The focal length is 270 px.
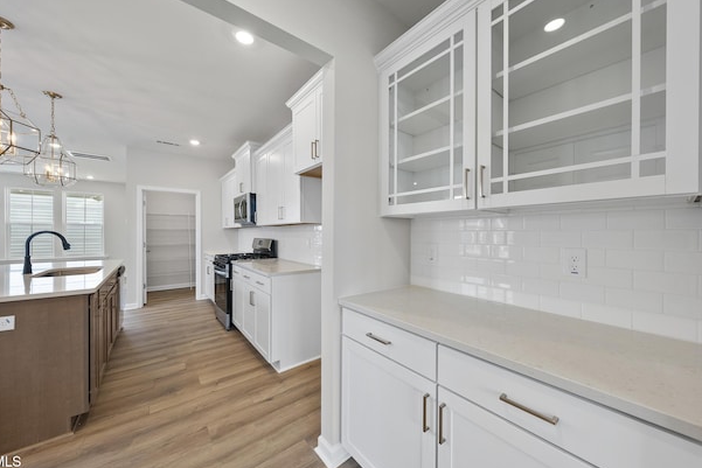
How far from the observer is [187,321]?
12.6 feet

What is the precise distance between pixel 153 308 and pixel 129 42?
12.9 feet

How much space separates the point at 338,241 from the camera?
1455 millimetres

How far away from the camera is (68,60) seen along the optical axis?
228 cm

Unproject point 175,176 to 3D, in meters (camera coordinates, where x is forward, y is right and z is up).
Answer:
(4.89, -3.13, 1.02)

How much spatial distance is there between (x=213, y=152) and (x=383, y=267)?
4443 mm

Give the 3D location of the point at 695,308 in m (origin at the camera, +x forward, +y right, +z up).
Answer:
(0.89, 1.17, -0.25)

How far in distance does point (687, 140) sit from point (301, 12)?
153 centimetres

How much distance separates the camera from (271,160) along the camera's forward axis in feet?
10.8

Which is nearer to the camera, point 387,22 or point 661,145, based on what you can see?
point 661,145

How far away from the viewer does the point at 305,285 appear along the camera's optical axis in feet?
8.62

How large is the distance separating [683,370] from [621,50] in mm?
1034

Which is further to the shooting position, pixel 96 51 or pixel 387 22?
pixel 96 51

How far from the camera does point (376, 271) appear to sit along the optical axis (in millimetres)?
1642

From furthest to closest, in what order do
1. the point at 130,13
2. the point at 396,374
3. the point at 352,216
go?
the point at 130,13, the point at 352,216, the point at 396,374

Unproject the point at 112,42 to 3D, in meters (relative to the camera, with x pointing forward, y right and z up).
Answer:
(2.07, -1.79, 1.44)

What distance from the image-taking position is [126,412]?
1.91m

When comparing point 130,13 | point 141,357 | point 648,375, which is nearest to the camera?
point 648,375

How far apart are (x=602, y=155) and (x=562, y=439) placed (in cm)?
100

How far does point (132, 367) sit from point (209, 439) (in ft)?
4.80

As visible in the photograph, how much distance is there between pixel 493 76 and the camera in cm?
112

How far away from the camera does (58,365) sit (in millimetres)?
1680

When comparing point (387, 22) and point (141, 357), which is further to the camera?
point (141, 357)
